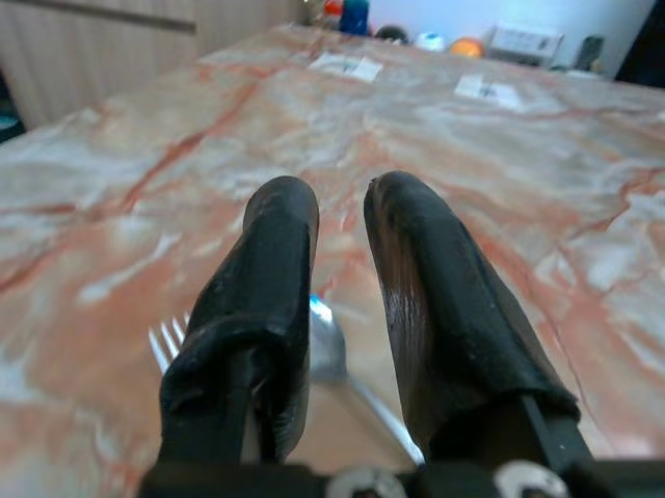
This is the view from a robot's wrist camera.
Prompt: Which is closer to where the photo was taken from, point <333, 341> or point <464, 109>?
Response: point <333, 341>

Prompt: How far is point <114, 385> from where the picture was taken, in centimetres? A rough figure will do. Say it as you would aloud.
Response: twenty centimetres

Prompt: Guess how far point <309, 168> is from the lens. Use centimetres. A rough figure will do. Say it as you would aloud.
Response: thirty-nine centimetres

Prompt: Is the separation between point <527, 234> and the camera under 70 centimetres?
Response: yep

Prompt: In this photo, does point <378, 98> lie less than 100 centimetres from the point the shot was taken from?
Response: yep

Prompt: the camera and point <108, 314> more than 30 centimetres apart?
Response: nope

